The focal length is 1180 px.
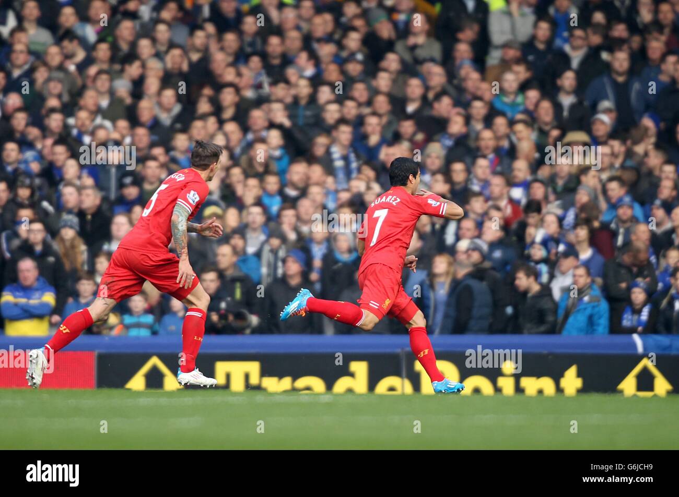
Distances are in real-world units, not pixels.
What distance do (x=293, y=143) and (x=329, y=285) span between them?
8.45 ft

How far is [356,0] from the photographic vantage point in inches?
654

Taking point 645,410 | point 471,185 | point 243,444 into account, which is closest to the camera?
point 243,444

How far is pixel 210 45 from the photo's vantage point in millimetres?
16094

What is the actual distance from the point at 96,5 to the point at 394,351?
750cm

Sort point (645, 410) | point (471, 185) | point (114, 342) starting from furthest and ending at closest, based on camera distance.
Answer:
point (471, 185) → point (114, 342) → point (645, 410)

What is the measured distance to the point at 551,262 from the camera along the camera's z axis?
525 inches

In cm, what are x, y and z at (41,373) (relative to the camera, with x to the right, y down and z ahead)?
(-238, 100, 938)

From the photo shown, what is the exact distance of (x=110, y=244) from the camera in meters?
13.8

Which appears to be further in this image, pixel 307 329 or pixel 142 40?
pixel 142 40

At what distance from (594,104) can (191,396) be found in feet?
25.0

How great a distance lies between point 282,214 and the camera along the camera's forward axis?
13.7 m

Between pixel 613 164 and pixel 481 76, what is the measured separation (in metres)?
2.32

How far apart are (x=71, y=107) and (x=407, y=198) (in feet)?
22.9

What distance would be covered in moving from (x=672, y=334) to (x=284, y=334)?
13.8ft

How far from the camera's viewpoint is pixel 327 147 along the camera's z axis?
14.8 metres

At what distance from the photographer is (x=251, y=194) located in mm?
14203

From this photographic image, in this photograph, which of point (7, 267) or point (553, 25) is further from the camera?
point (553, 25)

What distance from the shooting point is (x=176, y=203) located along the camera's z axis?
9.47 meters

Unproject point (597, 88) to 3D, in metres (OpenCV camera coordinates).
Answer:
(3.44, -2.14, 15.67)

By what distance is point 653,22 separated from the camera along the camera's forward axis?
53.4ft

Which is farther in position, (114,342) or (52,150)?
(52,150)

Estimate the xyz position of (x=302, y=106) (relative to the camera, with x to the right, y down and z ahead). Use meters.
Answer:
(-0.48, -1.86, 15.38)
